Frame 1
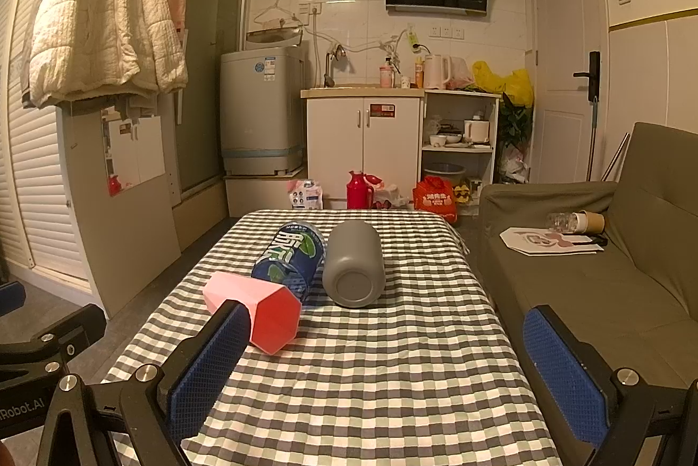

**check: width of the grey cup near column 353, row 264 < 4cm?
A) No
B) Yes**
A) No

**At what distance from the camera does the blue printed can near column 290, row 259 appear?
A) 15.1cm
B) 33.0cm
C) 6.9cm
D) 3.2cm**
B) 33.0cm

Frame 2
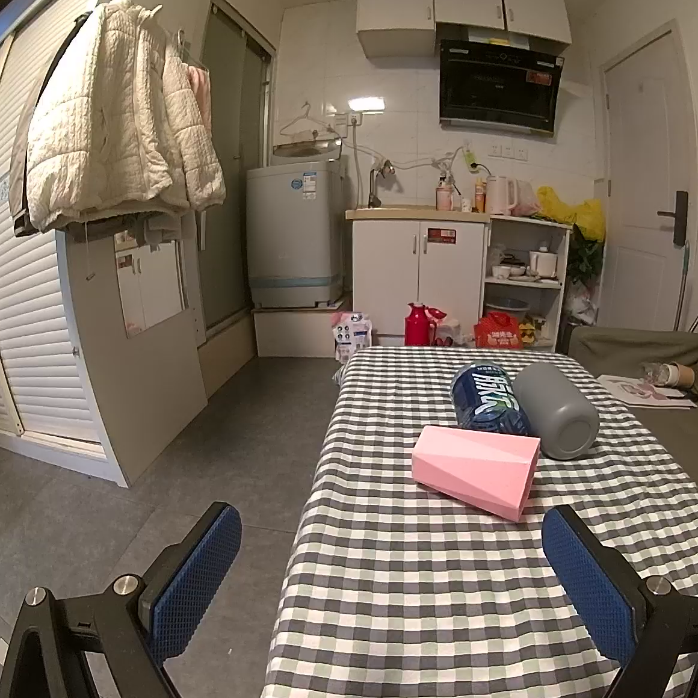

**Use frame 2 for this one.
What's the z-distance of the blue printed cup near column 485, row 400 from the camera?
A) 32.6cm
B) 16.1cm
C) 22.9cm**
A) 32.6cm

